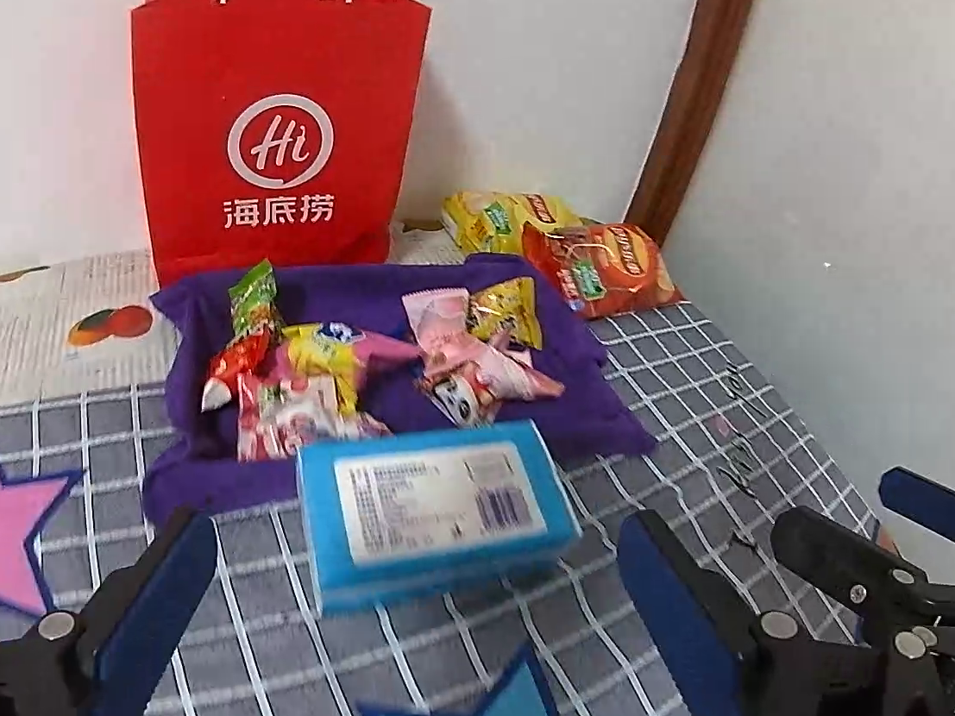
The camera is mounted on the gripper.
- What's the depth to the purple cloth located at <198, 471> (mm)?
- 303 mm
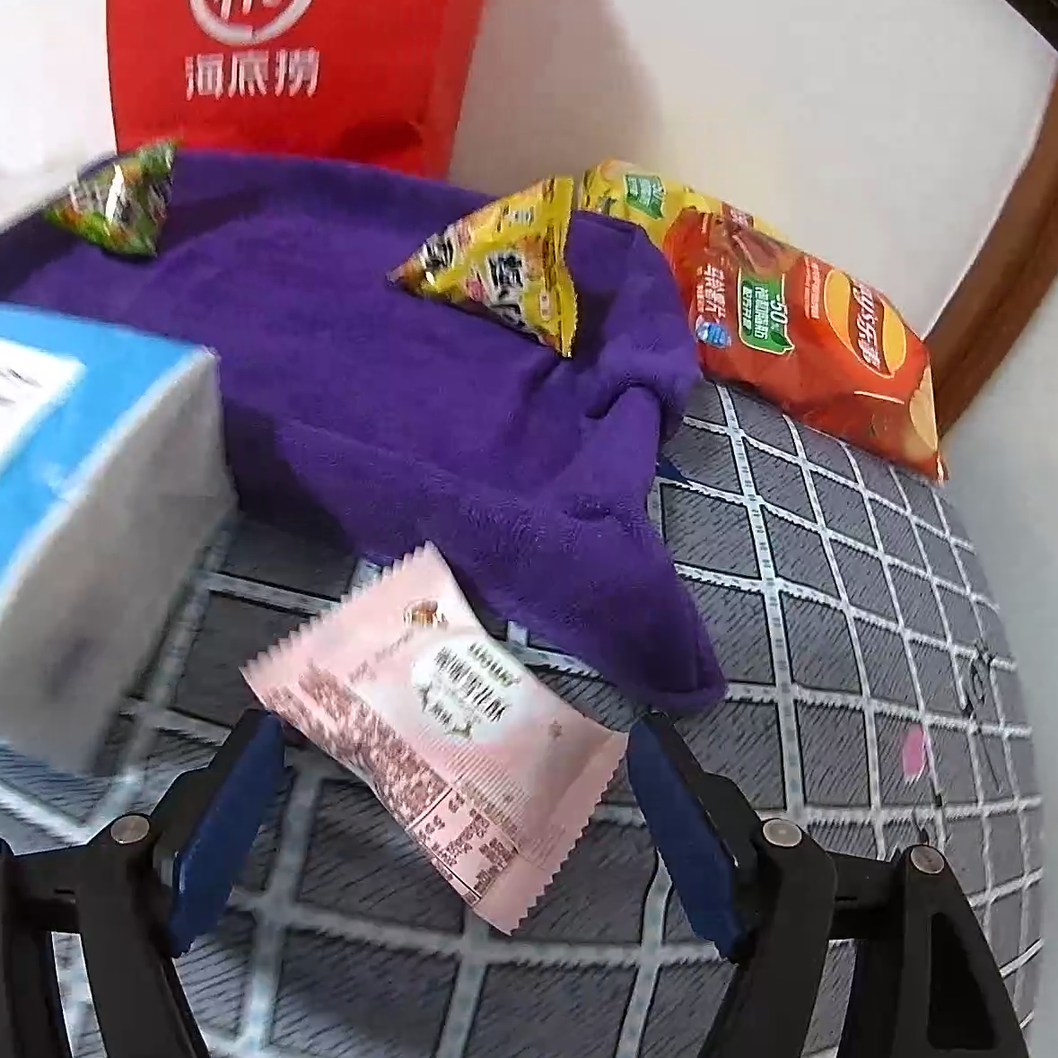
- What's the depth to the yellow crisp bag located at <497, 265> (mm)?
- 191 mm
